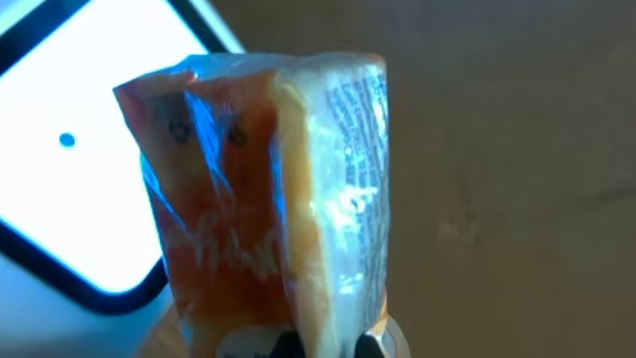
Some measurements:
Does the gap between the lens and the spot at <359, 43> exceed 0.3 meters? No
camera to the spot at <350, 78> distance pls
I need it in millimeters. Roughly 81 millimeters.
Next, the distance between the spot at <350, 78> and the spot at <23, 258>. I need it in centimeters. Roughly 9 centimeters.
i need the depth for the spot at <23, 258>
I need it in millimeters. 113 millimeters from the camera.
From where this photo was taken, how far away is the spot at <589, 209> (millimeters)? Roughly 201 millimeters from the viewpoint.
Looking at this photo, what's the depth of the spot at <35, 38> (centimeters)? About 12 centimeters from the camera.
